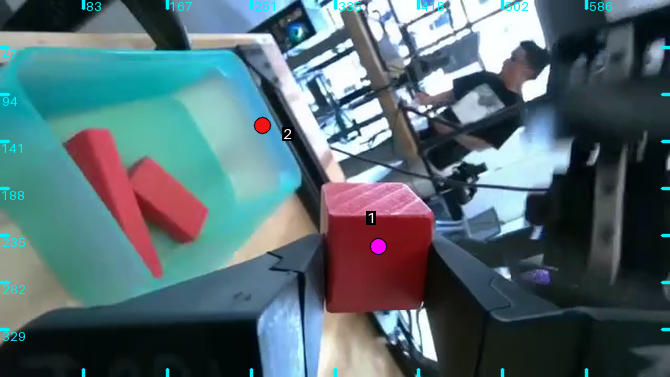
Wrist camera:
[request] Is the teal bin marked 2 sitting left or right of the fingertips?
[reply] left
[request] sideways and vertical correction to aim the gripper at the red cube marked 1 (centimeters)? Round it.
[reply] right 0cm; up 1cm
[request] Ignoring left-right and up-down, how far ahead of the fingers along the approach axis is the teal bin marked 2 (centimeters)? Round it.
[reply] 21cm
